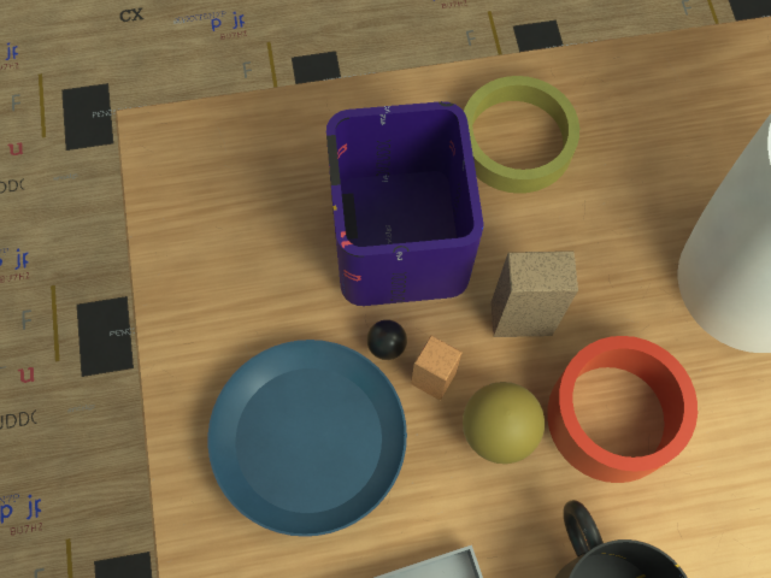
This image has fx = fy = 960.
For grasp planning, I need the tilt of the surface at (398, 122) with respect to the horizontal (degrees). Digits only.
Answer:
90
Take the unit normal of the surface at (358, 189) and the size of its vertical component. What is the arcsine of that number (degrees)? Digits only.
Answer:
90
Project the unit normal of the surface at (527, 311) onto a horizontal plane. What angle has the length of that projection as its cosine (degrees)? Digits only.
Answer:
0
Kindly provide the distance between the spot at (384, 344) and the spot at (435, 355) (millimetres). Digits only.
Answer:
48
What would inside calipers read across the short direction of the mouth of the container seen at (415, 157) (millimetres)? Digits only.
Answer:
86
